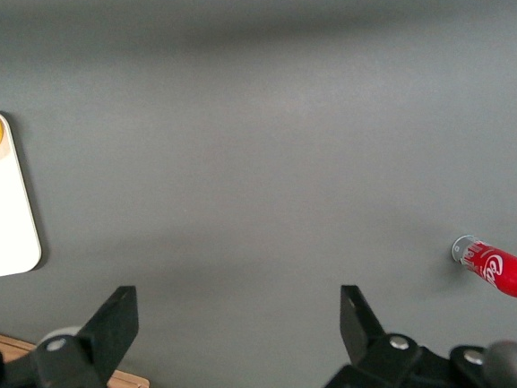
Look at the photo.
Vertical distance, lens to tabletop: 55 cm
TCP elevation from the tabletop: 40 cm
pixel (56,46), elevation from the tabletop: 0 cm
